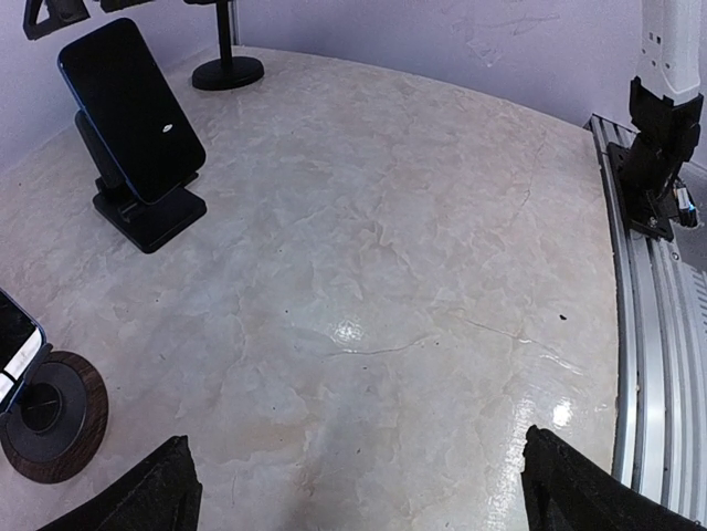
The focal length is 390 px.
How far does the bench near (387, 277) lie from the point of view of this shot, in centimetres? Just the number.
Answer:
28.6
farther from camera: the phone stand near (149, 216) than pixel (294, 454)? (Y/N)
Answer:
Y
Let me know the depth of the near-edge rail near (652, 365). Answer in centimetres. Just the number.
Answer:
23.9
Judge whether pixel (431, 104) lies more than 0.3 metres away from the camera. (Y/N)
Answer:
Y
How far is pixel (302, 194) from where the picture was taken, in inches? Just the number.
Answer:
13.6
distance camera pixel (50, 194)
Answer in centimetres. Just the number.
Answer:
33.5
